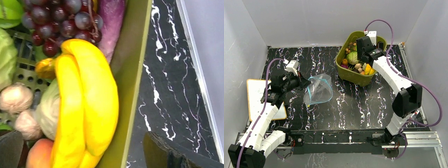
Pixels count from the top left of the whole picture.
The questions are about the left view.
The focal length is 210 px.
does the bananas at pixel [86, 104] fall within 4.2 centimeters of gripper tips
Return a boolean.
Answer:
false
